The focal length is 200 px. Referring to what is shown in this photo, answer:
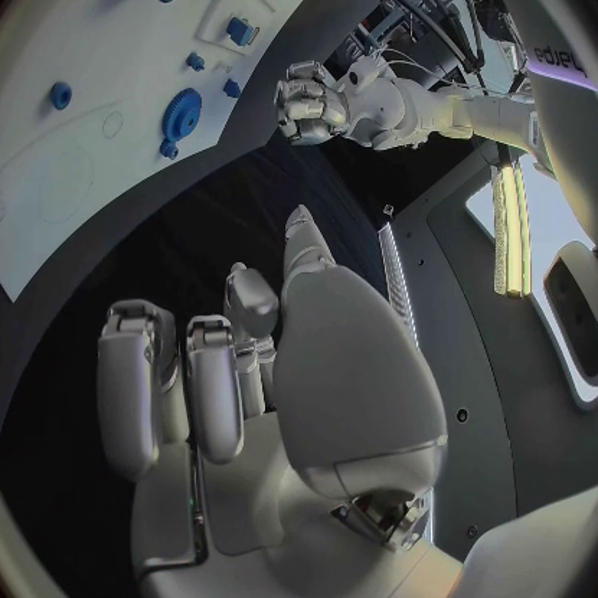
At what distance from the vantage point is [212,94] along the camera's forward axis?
20.7cm

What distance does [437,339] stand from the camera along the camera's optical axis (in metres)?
1.41

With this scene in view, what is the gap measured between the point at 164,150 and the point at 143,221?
0.15 m

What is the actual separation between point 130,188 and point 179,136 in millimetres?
87

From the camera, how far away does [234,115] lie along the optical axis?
1.109 feet

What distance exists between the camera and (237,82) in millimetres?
236

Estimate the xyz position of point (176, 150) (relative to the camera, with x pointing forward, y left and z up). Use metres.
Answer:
(0.205, 0.167, 0.163)

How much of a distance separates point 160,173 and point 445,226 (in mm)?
2626

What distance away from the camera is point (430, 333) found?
148.7 cm

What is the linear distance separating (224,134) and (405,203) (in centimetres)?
300.0

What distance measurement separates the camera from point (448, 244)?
175.2 cm

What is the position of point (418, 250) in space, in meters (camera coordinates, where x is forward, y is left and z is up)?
(2.069, -1.448, 0.470)

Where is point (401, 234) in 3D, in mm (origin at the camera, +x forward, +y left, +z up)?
(2452, -1435, 723)

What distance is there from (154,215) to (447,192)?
10.283 ft

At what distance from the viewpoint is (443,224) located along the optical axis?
193.6 cm

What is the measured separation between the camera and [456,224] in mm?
1778

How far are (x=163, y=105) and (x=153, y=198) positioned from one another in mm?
172

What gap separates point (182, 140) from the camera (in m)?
0.23
